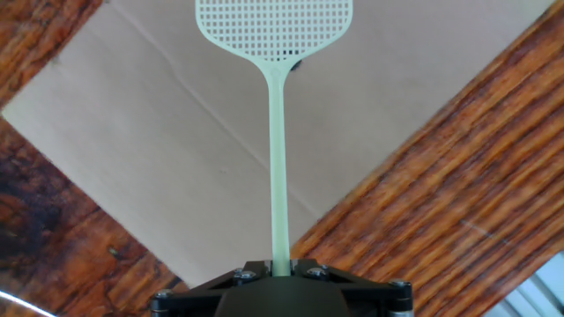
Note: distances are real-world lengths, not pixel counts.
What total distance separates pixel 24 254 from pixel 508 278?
0.487 m

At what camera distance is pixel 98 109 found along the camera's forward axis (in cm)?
37.5

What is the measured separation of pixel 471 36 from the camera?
0.359 meters

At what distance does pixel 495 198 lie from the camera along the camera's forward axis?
38.8cm

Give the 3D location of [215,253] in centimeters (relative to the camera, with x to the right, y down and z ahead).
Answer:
(-6.9, 8.9, 39.6)

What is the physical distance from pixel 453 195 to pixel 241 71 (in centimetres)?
23.6

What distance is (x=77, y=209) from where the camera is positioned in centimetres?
39.6

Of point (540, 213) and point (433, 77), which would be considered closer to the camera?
point (433, 77)

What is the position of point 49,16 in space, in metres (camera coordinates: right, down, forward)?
(-0.217, -0.136, 0.367)

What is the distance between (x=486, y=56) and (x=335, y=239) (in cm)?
22.0

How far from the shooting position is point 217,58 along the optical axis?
0.367 meters

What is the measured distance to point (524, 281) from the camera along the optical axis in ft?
1.320

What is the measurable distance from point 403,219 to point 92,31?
0.343 m

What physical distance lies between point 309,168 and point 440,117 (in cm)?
13.2

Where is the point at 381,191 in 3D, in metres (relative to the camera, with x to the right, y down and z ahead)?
(0.094, 0.027, 0.389)

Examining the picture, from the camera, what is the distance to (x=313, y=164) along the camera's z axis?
381 millimetres

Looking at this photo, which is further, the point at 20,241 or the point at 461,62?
the point at 20,241

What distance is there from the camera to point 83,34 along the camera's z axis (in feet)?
1.200

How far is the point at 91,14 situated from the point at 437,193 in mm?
366

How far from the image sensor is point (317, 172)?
15.05 inches
